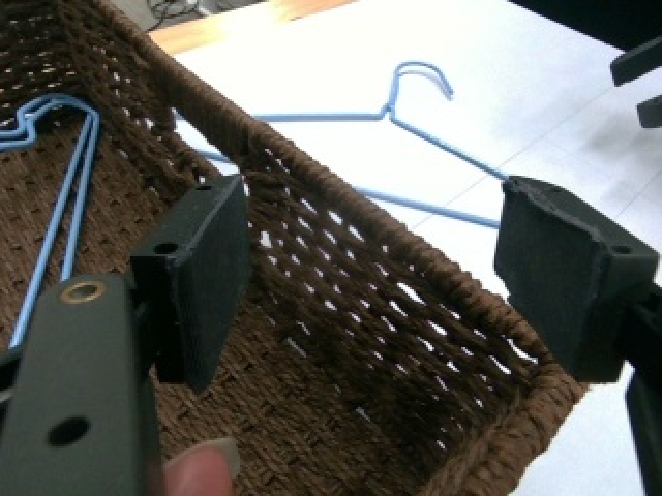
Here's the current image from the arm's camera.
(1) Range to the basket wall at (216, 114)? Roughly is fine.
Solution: Approx. 8 inches.
